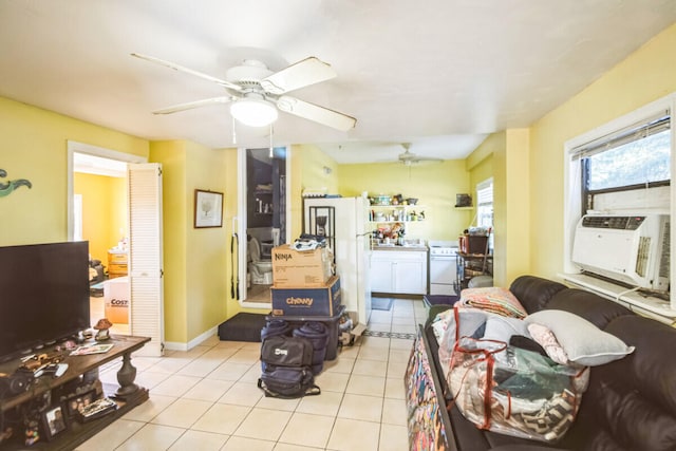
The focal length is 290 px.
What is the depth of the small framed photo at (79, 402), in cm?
211.1
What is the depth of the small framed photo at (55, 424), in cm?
190.7
